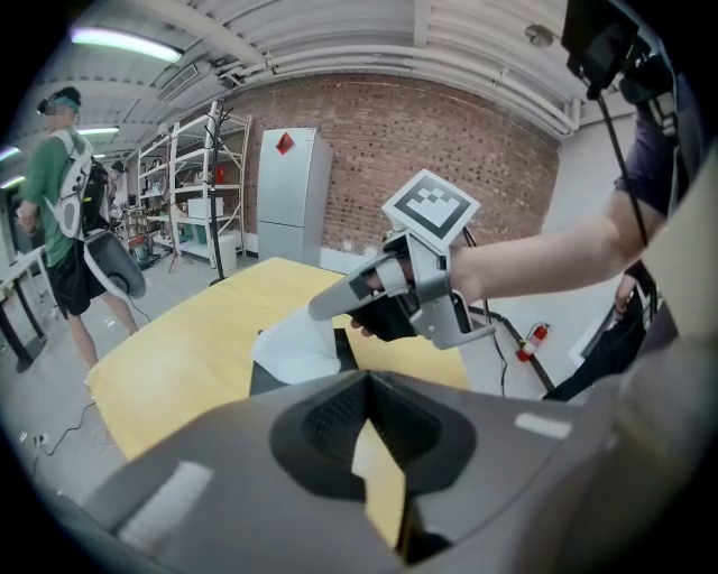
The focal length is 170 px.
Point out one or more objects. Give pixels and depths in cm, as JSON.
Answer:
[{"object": "tissue", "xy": [293, 348], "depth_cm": 16.2}]

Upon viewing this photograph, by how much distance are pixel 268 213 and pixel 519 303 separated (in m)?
3.031

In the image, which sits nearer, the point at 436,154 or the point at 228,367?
the point at 228,367

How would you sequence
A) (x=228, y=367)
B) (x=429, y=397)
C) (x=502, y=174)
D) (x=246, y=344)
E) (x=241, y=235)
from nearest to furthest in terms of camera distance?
(x=429, y=397) → (x=228, y=367) → (x=246, y=344) → (x=502, y=174) → (x=241, y=235)

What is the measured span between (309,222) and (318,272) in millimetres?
1148

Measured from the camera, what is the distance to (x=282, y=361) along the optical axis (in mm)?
154

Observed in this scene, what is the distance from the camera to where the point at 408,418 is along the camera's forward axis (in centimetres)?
7.1

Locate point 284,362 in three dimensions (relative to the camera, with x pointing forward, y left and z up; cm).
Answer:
(15.4, 8.0, -7.7)

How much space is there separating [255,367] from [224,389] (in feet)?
0.305

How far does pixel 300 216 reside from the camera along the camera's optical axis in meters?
1.343

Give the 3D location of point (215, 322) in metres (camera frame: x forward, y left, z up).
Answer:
(0.256, 0.279, -0.067)

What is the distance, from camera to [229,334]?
24.4cm

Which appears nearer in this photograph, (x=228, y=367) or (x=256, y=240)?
(x=228, y=367)

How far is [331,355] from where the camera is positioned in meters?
0.173

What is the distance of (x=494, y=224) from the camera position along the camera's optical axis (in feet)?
5.087

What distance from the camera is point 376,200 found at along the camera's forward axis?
1.709 meters

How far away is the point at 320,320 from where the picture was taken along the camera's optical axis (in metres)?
0.169

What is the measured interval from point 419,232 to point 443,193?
46mm
